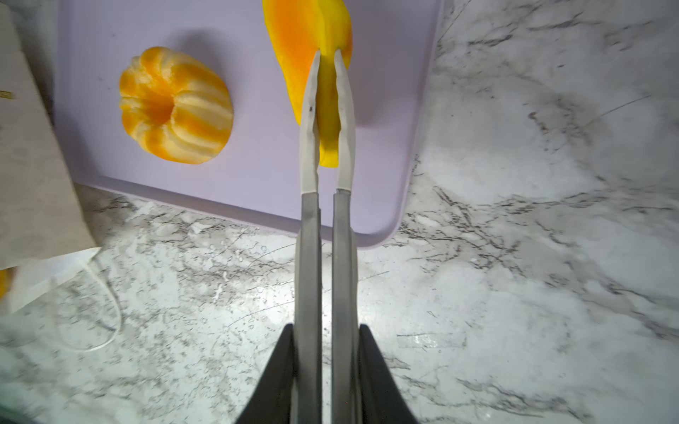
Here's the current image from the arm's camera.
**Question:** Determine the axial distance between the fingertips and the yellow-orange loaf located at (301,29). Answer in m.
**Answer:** Roughly 0.080 m.

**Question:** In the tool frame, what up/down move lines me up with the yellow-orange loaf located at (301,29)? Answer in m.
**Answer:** You'd move 0.107 m up.

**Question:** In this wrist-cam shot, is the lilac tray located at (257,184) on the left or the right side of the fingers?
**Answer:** My answer: left.

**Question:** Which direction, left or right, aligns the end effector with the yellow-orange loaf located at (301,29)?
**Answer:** Going by the photo, left.

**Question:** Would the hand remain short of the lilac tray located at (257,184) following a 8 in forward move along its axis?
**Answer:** No

